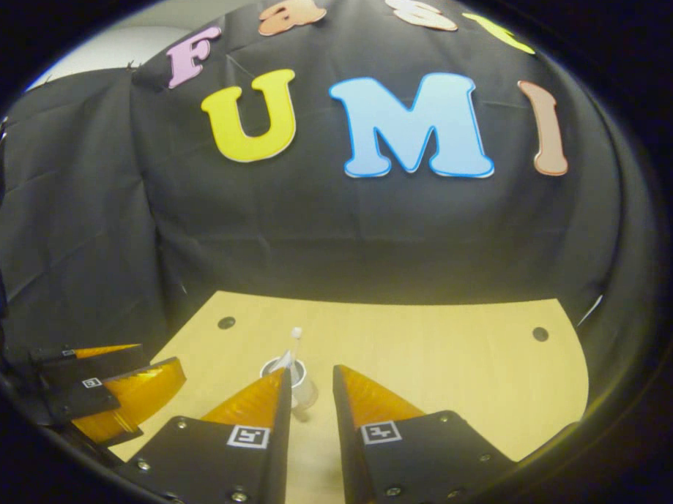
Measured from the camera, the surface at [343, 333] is 54.0 cm away.
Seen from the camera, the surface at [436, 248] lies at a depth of 55.2 cm.
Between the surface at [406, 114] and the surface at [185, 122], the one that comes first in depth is the surface at [406, 114].
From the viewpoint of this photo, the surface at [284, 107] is 47.6 cm away.
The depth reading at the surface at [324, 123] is 48.4 cm.
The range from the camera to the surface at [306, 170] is 54.7 cm.
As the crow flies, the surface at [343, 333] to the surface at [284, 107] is 65.8 cm.
